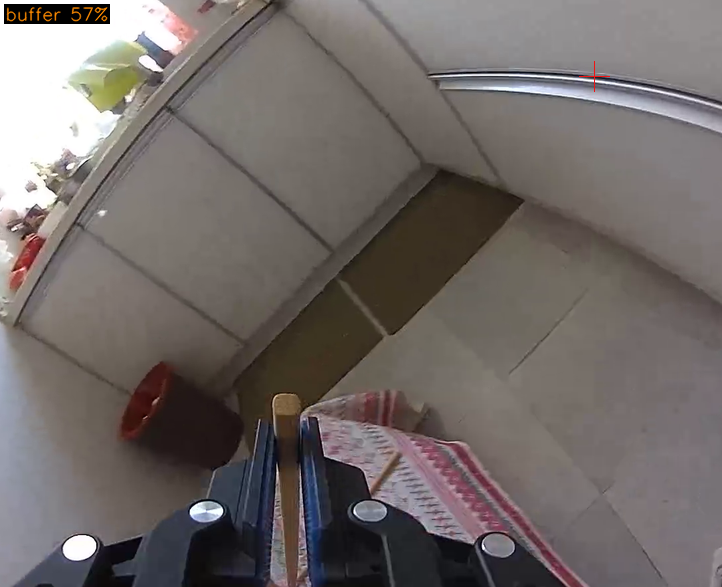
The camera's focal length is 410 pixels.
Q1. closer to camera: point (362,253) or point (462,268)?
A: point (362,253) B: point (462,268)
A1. B

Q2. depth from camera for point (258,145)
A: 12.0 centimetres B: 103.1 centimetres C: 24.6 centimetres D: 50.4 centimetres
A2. B

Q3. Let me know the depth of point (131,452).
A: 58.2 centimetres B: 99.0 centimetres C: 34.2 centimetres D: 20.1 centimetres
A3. B

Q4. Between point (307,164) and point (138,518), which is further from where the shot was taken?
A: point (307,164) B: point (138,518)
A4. A

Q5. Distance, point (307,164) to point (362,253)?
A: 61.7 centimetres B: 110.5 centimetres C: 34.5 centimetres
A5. C

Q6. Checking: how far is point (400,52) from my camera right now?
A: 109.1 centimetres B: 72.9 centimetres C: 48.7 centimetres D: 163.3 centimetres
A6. B

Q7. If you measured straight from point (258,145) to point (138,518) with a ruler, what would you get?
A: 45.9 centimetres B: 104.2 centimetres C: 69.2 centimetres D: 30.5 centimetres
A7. B

